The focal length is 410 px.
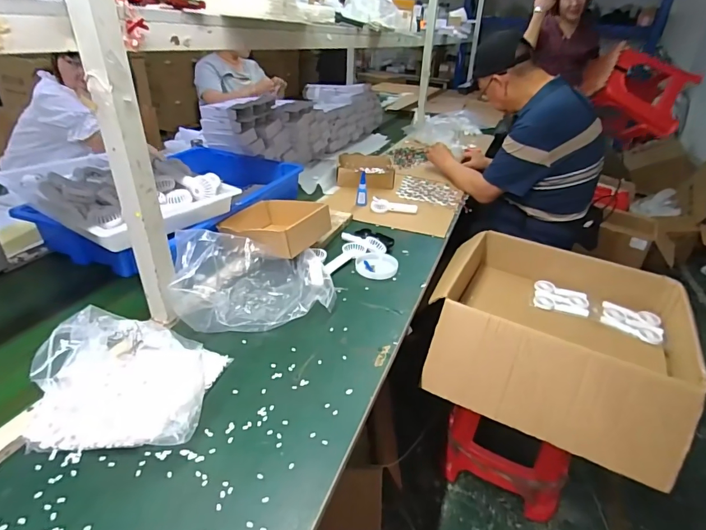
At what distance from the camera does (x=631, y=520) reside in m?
1.213

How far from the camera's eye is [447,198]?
1.410 meters

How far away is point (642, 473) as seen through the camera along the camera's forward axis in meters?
0.765

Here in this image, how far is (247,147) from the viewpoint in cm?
143.7

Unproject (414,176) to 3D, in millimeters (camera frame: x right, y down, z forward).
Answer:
(252, -358, 1638)

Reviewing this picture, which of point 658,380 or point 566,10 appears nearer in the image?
point 658,380

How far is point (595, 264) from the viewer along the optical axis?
4.063 feet

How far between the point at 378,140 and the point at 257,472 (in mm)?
1908

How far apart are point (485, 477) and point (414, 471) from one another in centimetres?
22.1

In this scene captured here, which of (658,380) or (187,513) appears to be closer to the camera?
(187,513)

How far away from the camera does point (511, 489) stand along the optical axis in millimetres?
1212

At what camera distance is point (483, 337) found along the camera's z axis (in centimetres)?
88.5

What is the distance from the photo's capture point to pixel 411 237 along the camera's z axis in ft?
3.752

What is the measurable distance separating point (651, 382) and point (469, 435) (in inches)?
23.93

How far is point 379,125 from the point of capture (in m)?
2.394

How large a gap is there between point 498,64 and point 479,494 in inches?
56.26

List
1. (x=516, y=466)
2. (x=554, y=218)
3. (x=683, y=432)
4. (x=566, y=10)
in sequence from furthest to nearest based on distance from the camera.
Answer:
(x=566, y=10) > (x=554, y=218) > (x=516, y=466) > (x=683, y=432)

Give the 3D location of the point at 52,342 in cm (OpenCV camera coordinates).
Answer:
(-37.2, 9.6, 53.7)

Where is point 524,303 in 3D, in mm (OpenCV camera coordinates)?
(491, 109, 1144)

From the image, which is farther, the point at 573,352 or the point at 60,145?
the point at 60,145

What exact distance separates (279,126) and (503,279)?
3.174 feet

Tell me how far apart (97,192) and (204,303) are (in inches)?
13.55

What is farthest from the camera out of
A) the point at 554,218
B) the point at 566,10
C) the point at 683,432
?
the point at 566,10
